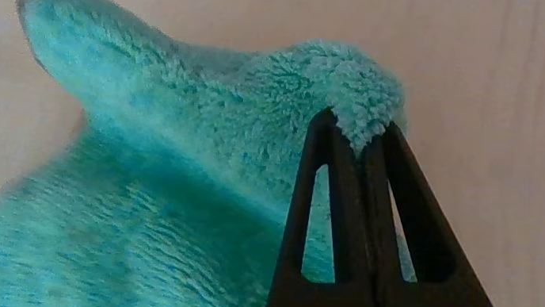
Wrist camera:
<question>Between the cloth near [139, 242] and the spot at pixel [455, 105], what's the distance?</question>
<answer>Around 6.0 in</answer>
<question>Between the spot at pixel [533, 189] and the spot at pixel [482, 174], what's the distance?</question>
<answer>Around 0.9 in</answer>
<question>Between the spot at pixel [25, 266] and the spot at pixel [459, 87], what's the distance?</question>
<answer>Around 7.6 in</answer>
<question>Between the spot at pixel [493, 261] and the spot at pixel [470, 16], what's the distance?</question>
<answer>Around 5.0 in</answer>
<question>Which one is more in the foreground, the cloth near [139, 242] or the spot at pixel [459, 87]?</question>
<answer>The cloth near [139, 242]</answer>
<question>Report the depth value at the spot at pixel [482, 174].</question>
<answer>Around 8.5 in</answer>
